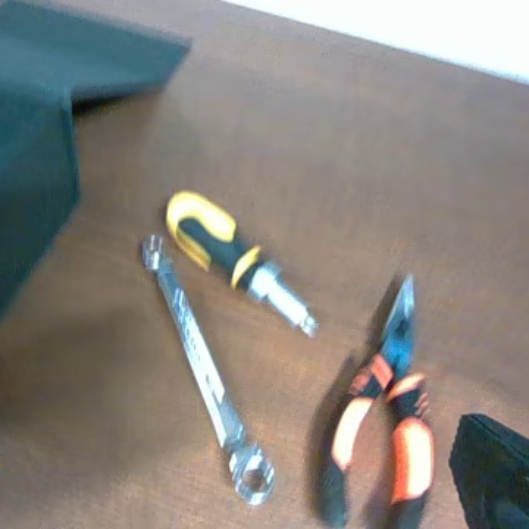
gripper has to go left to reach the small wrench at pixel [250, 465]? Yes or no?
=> No
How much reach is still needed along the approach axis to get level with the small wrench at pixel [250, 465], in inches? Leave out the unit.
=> 4.0
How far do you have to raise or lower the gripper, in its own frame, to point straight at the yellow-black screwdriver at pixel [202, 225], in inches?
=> down by 1.2
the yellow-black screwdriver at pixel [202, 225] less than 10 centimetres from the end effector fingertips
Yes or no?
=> No
